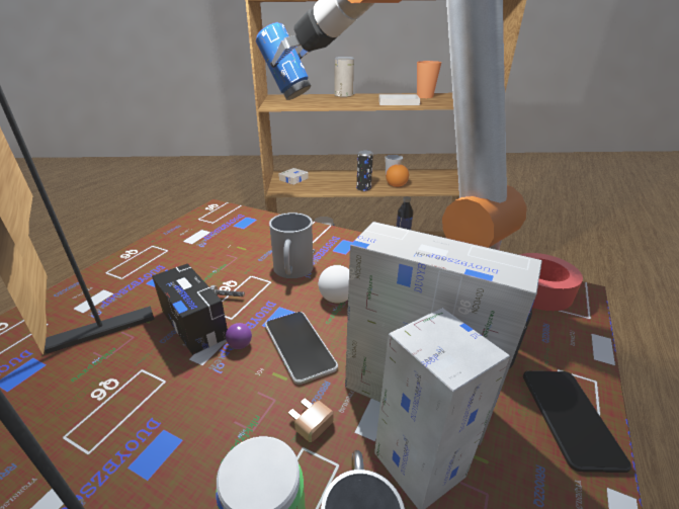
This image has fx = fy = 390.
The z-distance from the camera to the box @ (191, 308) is 55.3cm.
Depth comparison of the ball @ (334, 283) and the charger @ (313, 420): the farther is the ball.
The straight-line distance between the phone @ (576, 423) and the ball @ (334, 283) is 38.0cm.
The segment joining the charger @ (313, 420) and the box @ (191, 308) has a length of 24.0cm.
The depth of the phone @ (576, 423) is 48.6cm.
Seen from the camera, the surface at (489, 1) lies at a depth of 49.5cm.
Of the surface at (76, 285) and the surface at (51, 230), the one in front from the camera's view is the surface at (76, 285).
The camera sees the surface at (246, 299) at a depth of 69.8cm.
